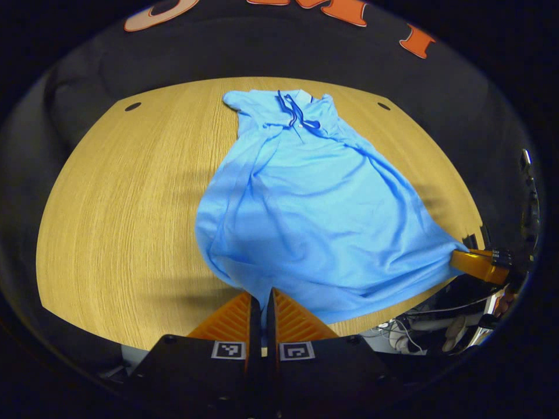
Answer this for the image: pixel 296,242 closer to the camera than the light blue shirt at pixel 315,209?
yep
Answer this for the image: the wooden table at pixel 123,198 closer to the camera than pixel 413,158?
yep
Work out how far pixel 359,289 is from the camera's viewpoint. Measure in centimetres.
In camera coordinates, pixel 359,289 has a depth of 18.1 centimetres.
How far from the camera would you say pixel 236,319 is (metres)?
Measured from the camera, pixel 236,319 is 0.092 metres away.
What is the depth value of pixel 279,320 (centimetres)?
In this image, the depth of pixel 279,320 is roughly 9.6 centimetres.
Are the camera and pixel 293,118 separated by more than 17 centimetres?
yep
